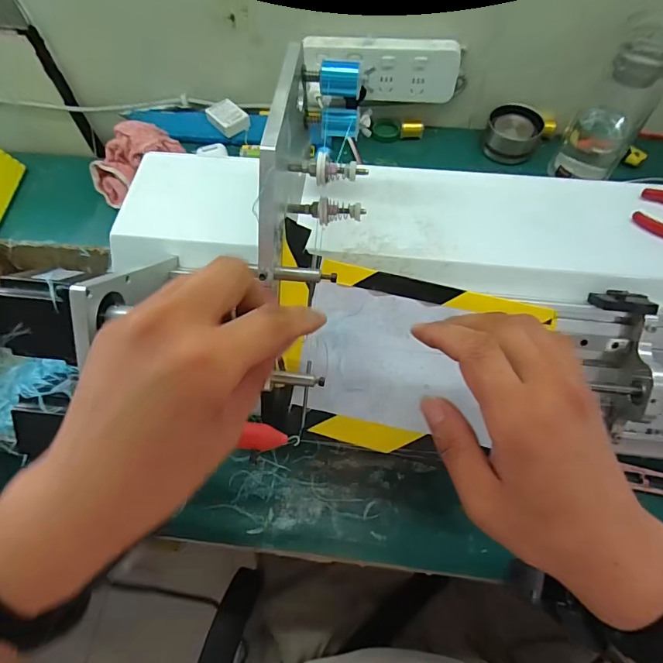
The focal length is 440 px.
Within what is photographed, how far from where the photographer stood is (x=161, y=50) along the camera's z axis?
2.066ft

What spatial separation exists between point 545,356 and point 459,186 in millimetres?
229

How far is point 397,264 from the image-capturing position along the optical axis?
38.9cm

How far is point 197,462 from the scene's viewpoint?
0.725 ft

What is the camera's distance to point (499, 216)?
1.348ft

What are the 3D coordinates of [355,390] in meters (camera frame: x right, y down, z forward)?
(0.020, 0.050, 0.366)

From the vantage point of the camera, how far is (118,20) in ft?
2.003

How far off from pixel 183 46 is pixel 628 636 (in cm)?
77.4

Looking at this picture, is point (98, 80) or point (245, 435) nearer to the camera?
point (245, 435)

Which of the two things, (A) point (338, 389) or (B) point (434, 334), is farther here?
(A) point (338, 389)

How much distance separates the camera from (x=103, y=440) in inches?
7.87

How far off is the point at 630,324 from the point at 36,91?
87.3cm

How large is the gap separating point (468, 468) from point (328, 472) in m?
0.213

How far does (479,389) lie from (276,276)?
15.1cm

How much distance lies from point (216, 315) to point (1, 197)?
0.706 meters

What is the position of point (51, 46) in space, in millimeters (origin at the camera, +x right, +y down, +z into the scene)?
(-414, -421, 648)

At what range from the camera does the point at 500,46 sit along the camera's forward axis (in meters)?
0.578

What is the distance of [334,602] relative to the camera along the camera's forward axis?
482 mm

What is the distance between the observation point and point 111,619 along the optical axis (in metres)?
1.029

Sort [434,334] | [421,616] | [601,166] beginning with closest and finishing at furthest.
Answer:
[434,334], [421,616], [601,166]

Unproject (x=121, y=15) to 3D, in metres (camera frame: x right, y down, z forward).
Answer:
(-0.289, -0.434, 0.602)

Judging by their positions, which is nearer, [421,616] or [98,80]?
[421,616]

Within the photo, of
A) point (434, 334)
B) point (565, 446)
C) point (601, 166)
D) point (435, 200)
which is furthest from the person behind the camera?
point (601, 166)
